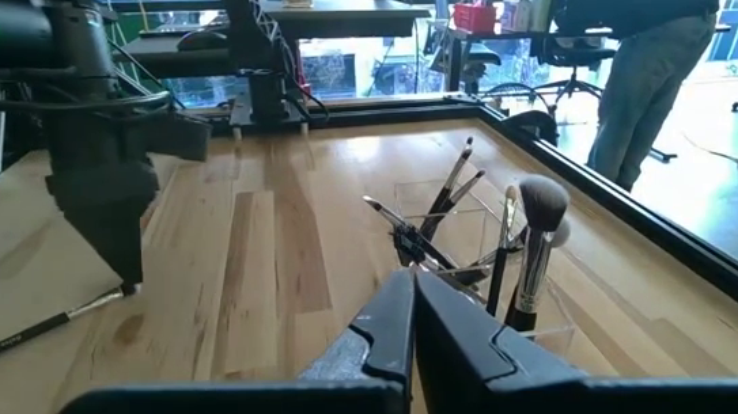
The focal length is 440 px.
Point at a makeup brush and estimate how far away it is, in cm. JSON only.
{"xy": [545, 197], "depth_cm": 22.2}
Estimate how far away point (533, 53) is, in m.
3.385
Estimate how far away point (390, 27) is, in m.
1.140
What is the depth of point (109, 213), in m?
0.309
